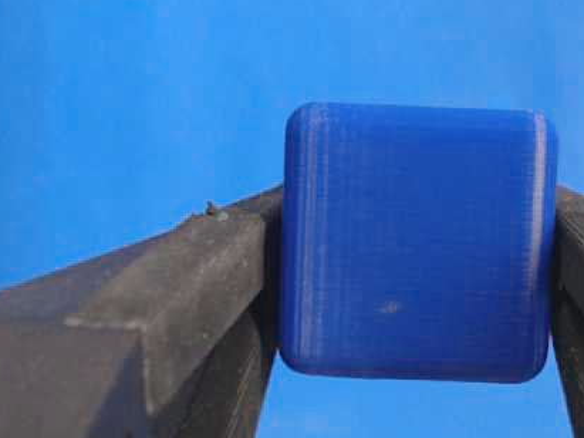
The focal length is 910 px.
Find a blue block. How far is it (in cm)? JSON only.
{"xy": [417, 245], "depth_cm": 13.5}
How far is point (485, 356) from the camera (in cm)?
13.4
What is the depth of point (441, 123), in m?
0.135
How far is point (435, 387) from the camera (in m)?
0.370
